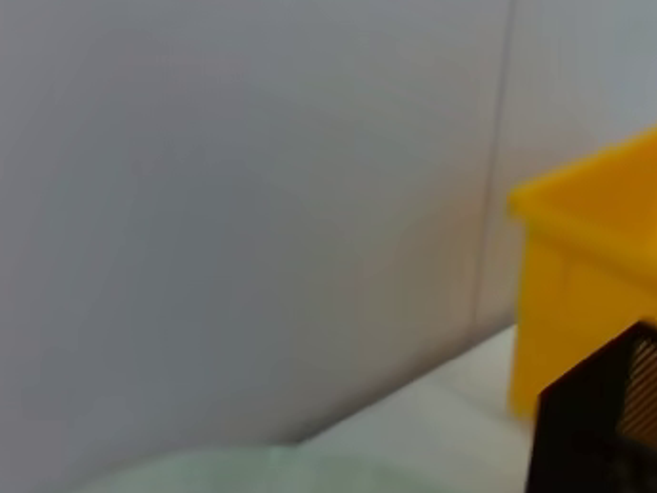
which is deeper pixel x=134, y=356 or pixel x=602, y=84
Pixel x=602, y=84

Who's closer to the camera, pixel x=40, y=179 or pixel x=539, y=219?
Pixel x=40, y=179

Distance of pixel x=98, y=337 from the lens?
44.3 cm

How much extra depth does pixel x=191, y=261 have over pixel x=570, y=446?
7.0 cm

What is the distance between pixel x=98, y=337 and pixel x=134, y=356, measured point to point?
2.2 cm

